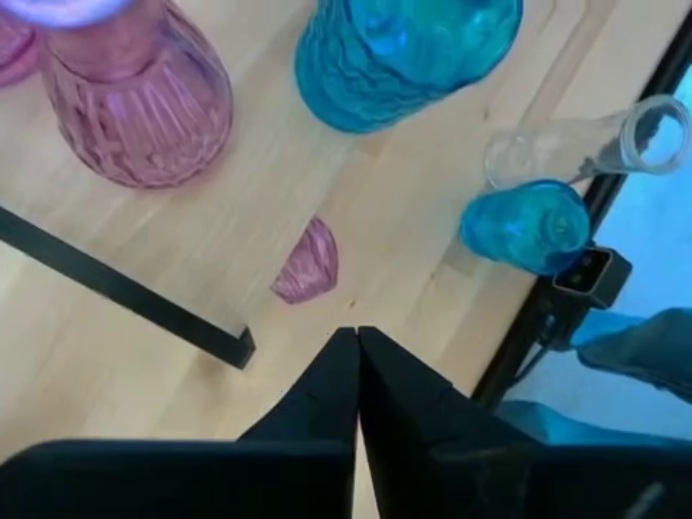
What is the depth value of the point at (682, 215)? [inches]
about 61.0 inches

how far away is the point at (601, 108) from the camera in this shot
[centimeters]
about 45.0 centimeters

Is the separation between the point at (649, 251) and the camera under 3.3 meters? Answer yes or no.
yes

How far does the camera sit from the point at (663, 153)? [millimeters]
about 293 millimeters

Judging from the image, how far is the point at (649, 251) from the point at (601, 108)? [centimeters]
about 129.2 centimeters

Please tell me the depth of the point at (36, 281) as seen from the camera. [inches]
about 12.6 inches

